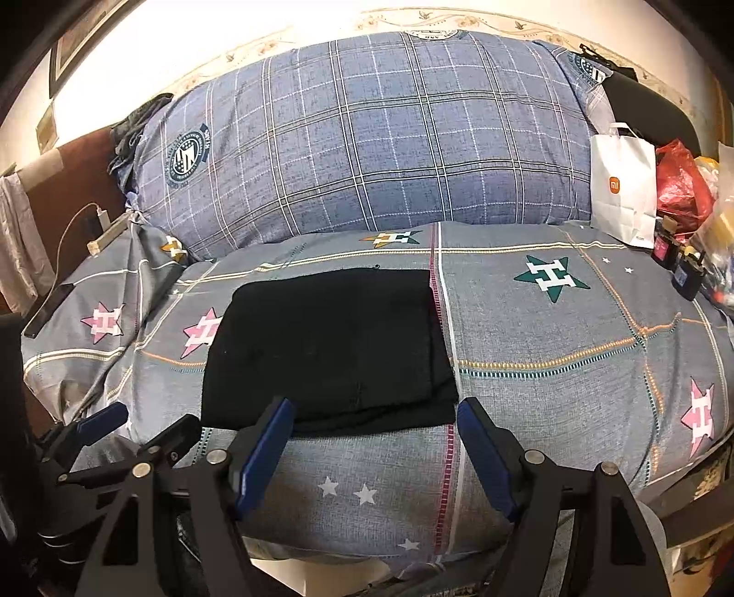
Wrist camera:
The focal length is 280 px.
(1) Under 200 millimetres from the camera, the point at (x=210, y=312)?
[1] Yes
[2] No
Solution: [2] No
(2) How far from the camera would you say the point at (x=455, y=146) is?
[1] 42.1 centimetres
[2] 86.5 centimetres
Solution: [1] 42.1 centimetres
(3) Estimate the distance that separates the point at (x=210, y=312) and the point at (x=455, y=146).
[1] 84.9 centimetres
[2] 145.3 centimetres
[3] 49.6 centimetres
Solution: [3] 49.6 centimetres
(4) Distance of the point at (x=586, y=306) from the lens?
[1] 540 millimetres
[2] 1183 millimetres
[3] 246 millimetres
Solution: [3] 246 millimetres
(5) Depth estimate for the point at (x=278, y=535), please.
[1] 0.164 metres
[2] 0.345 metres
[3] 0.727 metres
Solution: [1] 0.164 metres
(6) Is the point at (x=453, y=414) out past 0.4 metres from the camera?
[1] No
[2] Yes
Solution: [1] No
